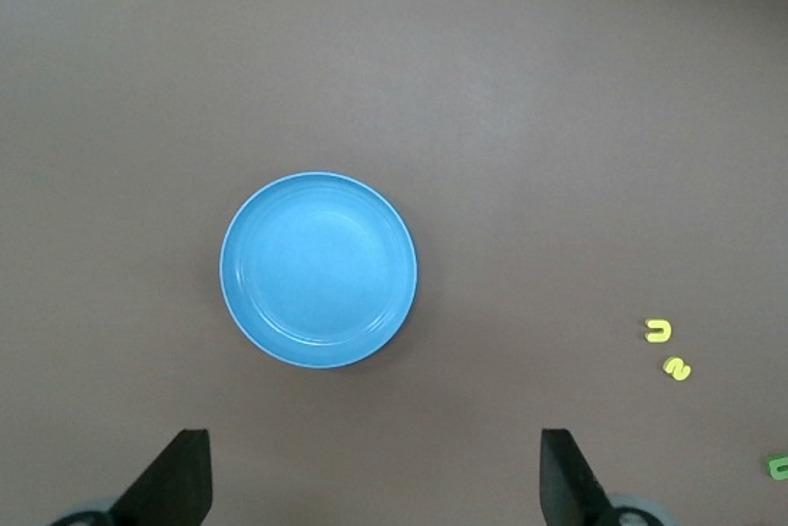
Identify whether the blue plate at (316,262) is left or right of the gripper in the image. That's left.
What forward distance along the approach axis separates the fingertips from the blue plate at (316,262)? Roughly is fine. Around 42 cm forward.
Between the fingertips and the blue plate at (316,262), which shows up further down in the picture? In the picture, the fingertips appear further down.
